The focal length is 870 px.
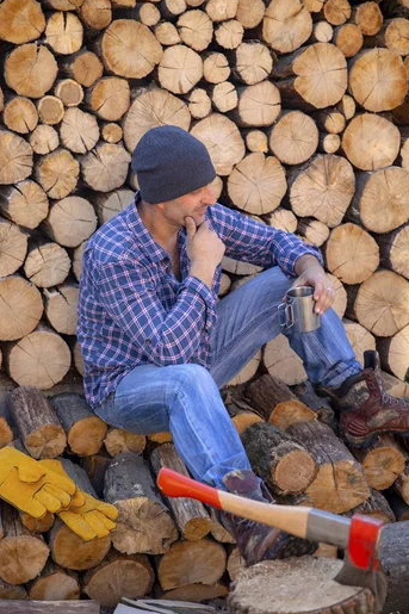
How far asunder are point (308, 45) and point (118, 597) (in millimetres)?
2550

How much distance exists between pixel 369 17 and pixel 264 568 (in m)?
2.73

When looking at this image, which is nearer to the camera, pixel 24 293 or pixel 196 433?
pixel 196 433

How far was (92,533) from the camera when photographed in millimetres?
3201

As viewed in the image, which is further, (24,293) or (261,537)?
(24,293)

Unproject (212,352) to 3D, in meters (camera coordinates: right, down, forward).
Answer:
(0.04, 0.19, 3.73)

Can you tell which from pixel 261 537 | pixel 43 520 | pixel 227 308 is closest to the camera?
pixel 261 537

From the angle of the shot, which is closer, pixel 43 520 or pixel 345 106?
pixel 43 520

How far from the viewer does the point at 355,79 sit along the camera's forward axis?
4135 mm

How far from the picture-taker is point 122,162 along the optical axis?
3867 mm

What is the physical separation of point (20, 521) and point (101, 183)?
1.48 m

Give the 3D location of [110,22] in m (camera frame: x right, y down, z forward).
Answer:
(-0.40, -1.21, 3.72)

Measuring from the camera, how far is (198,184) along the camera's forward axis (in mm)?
3375

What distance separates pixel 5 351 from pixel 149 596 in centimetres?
123

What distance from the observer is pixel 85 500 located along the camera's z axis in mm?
3320

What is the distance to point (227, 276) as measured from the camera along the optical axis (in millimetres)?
4191

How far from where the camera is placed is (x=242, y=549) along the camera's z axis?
8.79ft

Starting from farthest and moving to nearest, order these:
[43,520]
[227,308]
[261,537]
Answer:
1. [227,308]
2. [43,520]
3. [261,537]

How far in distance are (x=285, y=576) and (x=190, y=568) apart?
1069mm

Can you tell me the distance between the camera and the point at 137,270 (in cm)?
333

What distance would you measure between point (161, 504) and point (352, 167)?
189cm

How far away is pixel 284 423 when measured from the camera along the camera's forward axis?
154 inches

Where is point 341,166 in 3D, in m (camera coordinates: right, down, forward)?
(0.66, -0.67, 4.18)
